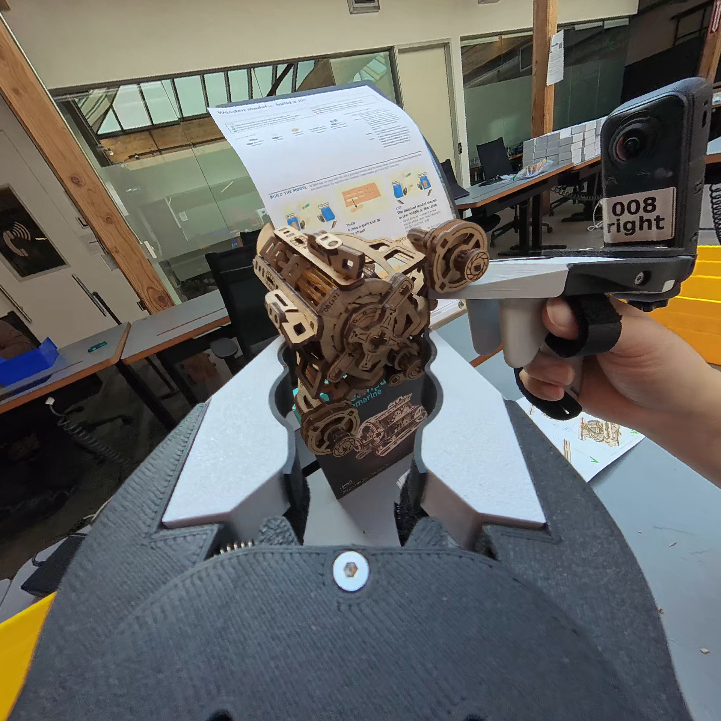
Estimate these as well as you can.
[request] Depth order question: does point x=241, y=329 come after point x=607, y=154 going away from the camera?
[reply] yep
[request] For this photo, is point x=711, y=665 or point x=450, y=141 closer to the camera?
[reply] point x=711, y=665
[request] Give me the direct distance from point x=177, y=509 to point x=450, y=141. Report lengths in centimeters.
[reply] 595.8 cm
[request] Can you tell how far point x=491, y=246 is from the camera in centimeters?
[reply] 367.1 cm
[request] camera to point x=680, y=324 longer than camera to point x=177, y=509?
[reply] yep
[request] Could you tell me how far apart point x=711, y=665 and point x=491, y=246 really are in centimeters?
[reply] 403.5 cm
[request] Judging from the image, how far is point x=680, y=324 from point x=241, y=329 in centimeters?
[reply] 120.6 cm
